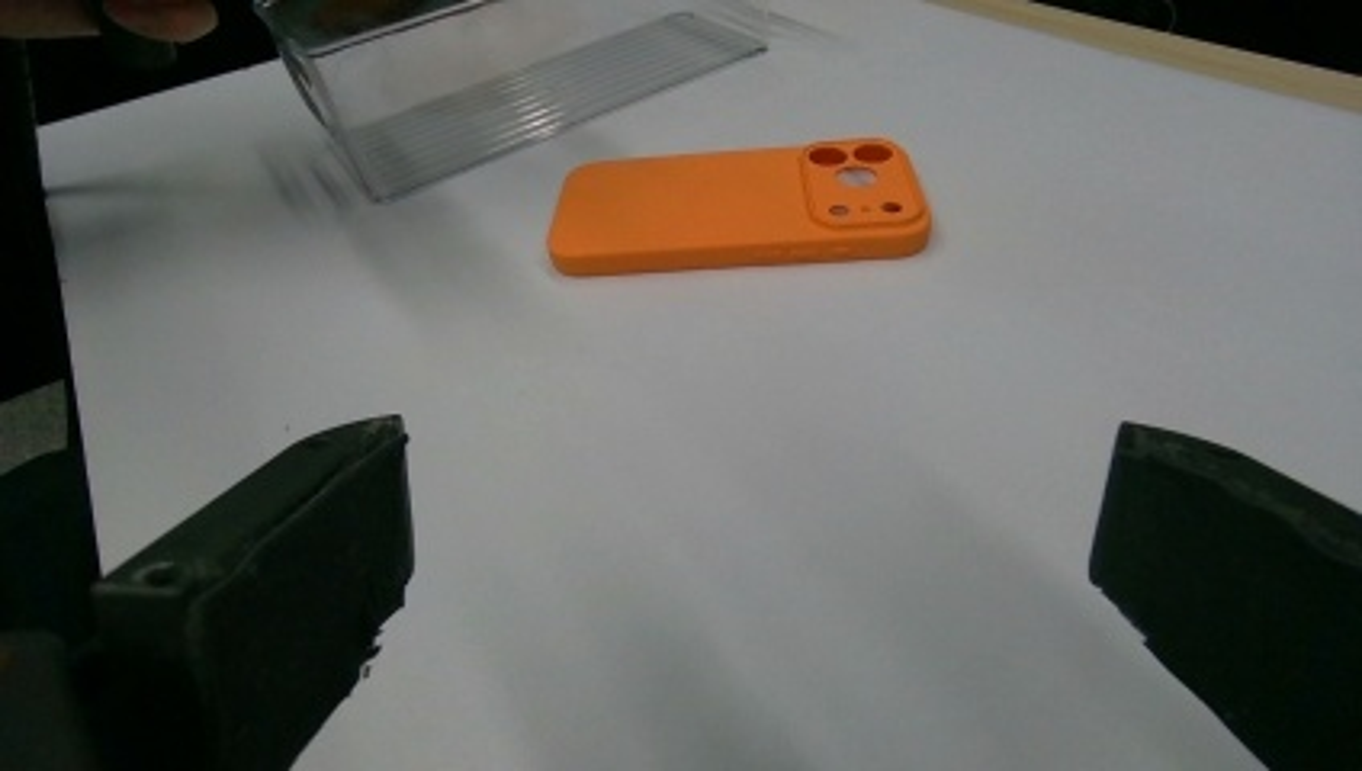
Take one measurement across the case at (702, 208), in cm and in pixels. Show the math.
Physical size ≈ 15.1 cm
Opposite edges: (555, 217), (924, 195)
Size in pixels = √((924 - 555)² + (217 - 195)²) = 370 px
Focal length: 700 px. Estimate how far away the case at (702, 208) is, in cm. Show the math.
Depth = focal length × physical size / size in pixels = 700 × 15.1 / 370 = 28.6 cm
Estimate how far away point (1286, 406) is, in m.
0.203
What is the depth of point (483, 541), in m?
0.202
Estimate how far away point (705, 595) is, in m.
0.182
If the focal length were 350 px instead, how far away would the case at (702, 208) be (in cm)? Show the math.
Depth = focal length × physical size / size in pixels = 350 × 15.1 / 370 = 14.3 cm
